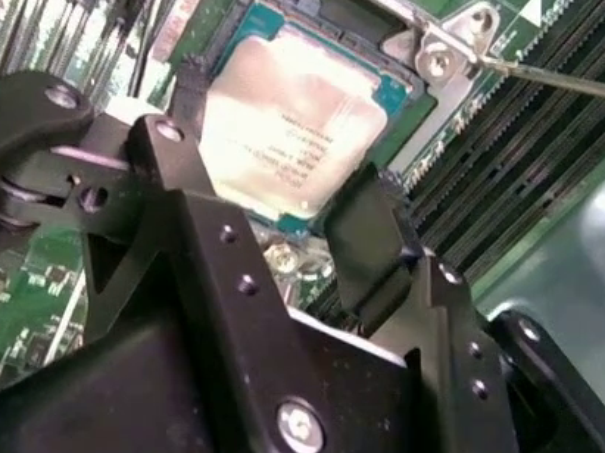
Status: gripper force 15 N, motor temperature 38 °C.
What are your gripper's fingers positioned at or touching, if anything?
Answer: The gripper's fingers are at the lower edges of the square metal-topped chip, but it isn't clear whether they're touching it.
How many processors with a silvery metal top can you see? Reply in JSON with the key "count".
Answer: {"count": 1}
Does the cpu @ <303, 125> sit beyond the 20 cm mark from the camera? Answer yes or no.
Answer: No.
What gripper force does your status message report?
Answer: The status message reports a gripper force of 15 N.
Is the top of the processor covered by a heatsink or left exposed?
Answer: The top of the processor is exposed, with no heatsink on it.
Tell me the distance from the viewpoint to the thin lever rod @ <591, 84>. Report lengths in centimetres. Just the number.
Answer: 11.6
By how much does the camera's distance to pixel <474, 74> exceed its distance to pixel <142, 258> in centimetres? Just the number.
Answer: 5.5
